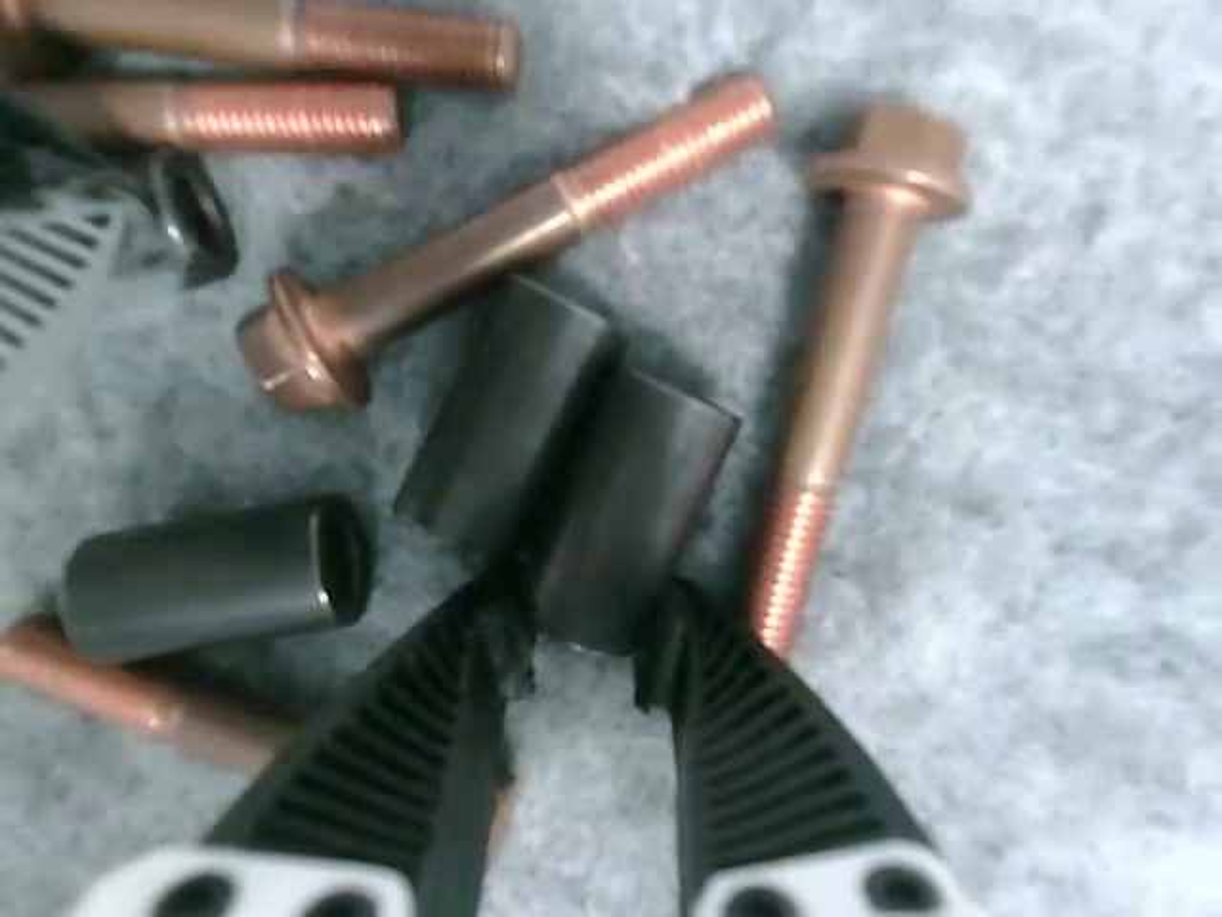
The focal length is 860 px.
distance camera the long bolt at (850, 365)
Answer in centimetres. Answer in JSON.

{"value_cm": 11.7}

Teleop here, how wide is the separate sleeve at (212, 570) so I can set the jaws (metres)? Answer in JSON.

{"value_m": 0.017}

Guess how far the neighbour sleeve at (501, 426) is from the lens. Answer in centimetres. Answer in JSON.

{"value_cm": 11.4}

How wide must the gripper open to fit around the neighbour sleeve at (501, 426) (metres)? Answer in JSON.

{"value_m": 0.017}

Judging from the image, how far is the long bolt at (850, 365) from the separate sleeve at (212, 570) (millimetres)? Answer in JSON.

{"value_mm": 90}

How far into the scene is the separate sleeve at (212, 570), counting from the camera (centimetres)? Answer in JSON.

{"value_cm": 11.5}

